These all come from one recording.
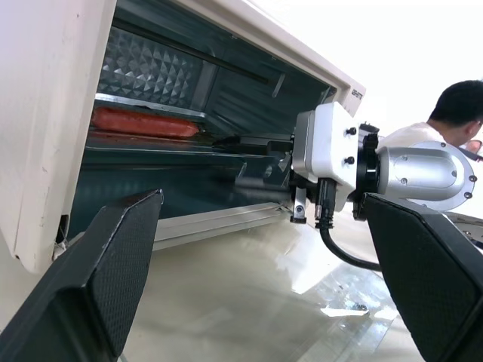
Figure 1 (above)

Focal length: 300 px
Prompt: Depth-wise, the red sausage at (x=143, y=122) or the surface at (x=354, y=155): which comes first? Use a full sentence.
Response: Measured from the camera, the closer of the red sausage at (x=143, y=122) and the surface at (x=354, y=155) is the surface at (x=354, y=155).

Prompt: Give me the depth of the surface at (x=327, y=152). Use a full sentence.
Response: The distance between the lens and the surface at (x=327, y=152) is 7.5 in.

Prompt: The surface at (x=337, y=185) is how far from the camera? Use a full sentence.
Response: The distance from the camera to the surface at (x=337, y=185) is 8.1 in.

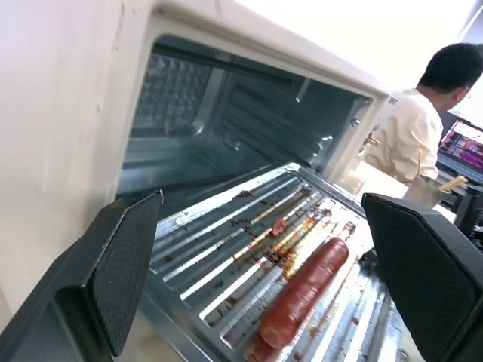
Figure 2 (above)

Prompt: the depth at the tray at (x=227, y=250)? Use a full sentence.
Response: The distance from the camera to the tray at (x=227, y=250) is 8.8 in.

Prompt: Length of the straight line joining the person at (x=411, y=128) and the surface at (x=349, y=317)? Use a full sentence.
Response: The person at (x=411, y=128) and the surface at (x=349, y=317) are 46.8 in apart.

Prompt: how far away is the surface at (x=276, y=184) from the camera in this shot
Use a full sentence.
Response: Relative to the camera, the surface at (x=276, y=184) sits at a depth of 13.4 in.

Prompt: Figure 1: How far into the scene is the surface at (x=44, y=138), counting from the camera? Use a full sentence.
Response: The surface at (x=44, y=138) appears at a camera distance of 5.7 in.

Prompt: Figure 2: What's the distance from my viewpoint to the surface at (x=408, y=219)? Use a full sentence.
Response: The distance between the lens and the surface at (x=408, y=219) is 3.1 in.

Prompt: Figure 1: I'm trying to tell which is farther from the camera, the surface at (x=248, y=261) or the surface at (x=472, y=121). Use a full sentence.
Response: Between the surface at (x=472, y=121) and the surface at (x=248, y=261), the one that lies farther from the camera is the surface at (x=472, y=121).

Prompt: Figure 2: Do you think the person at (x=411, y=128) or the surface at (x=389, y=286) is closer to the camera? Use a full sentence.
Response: The nearer to the camera, of the person at (x=411, y=128) and the surface at (x=389, y=286), is the surface at (x=389, y=286).

